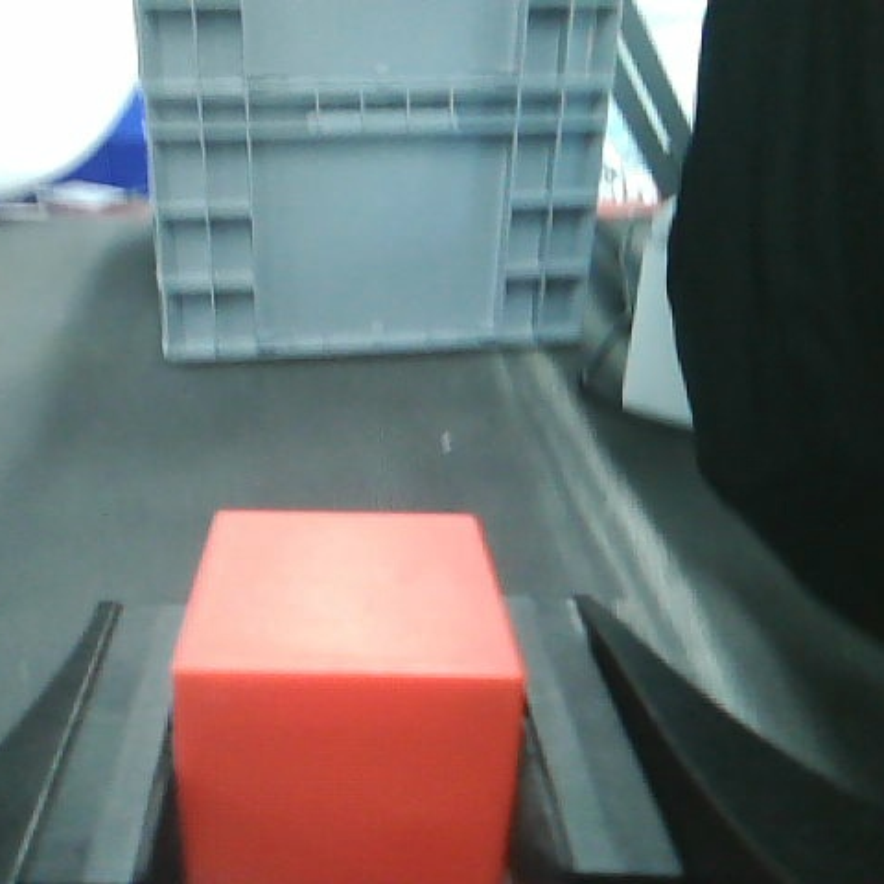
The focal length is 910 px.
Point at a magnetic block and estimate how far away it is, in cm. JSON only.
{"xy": [352, 673], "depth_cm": 8.4}
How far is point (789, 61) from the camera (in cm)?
36.8
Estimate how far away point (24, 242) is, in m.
1.223
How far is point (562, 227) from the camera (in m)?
0.818
